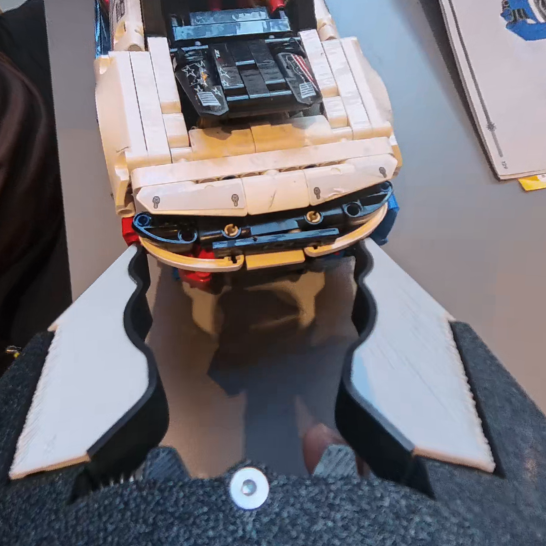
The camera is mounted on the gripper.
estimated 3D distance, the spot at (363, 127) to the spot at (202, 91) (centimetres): 6.3
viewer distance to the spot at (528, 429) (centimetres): 6.8
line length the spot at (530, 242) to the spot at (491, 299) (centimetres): 4.2
